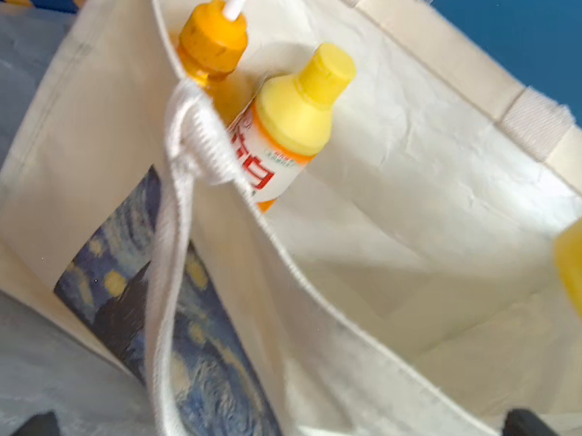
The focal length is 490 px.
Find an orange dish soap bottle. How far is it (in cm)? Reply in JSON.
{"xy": [278, 132], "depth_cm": 30.8}
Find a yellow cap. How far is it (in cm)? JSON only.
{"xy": [327, 73], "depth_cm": 28.4}
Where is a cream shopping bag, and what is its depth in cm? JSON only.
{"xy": [336, 334], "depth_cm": 15.4}
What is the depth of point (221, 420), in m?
0.242
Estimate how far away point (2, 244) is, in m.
0.333
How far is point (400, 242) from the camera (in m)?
0.395
